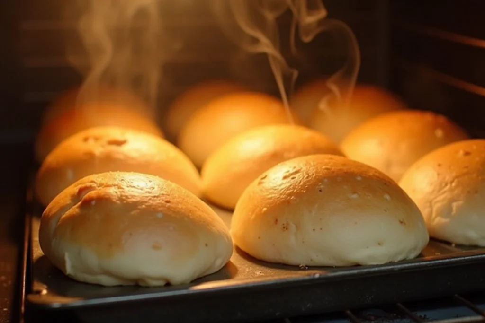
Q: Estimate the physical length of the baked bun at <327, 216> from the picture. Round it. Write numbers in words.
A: four inches
